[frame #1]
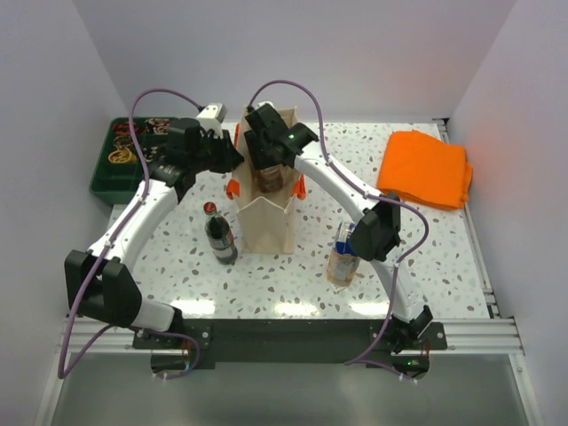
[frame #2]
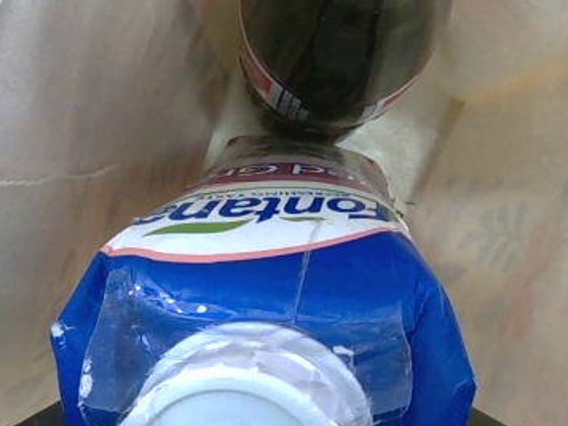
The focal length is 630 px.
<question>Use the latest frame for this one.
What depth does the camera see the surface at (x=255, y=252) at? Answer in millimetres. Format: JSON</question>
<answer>{"answer_mm": 86}</answer>
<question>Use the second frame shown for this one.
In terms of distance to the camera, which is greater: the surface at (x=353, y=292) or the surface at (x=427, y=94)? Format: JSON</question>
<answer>{"answer": "surface at (x=427, y=94)"}</answer>
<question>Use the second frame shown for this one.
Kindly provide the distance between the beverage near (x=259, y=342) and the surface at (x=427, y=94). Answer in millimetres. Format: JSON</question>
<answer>{"answer_mm": 227}</answer>
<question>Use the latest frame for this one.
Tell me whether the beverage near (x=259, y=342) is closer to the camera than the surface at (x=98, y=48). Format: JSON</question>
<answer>{"answer": true}</answer>
